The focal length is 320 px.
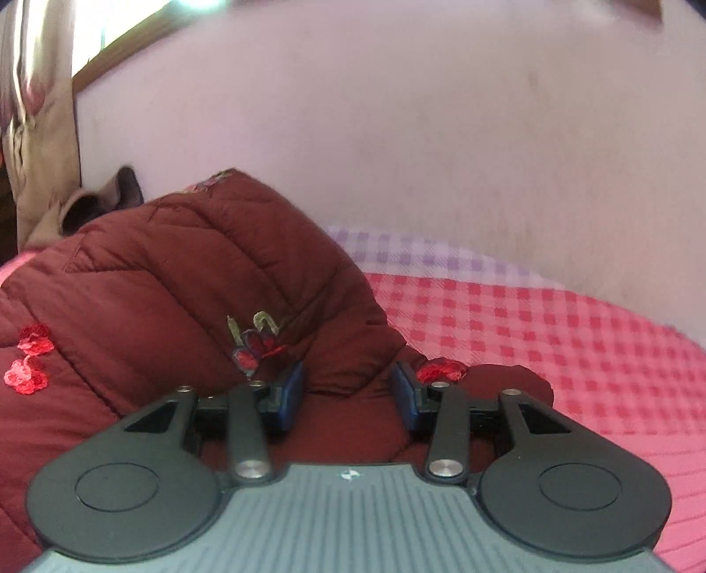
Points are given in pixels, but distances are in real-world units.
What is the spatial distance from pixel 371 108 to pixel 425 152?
3.20 inches

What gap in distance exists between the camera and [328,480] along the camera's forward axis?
2.38 inches

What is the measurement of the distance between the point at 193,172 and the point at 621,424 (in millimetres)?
640

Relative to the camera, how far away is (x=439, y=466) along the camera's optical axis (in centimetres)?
6.2

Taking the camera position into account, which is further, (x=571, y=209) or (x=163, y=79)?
(x=163, y=79)

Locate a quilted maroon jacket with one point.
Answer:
(177, 282)

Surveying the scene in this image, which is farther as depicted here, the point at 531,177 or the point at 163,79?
the point at 163,79

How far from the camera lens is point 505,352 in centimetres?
25.9

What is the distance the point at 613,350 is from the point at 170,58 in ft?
2.412

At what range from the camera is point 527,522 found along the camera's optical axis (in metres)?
0.043

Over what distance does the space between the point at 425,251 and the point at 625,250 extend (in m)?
0.246

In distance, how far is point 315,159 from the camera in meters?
0.393

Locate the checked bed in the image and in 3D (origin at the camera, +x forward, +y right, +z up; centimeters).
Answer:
(552, 335), at (26.8, 19.0, -3.6)

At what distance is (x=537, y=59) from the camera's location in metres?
0.237

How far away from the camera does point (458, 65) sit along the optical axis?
0.905 ft

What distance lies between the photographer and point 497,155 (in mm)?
305

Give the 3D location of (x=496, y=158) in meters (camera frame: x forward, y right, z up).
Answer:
(0.307, 0.157, 0.147)

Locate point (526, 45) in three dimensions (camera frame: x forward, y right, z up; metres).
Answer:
(0.234, 0.185, 0.261)
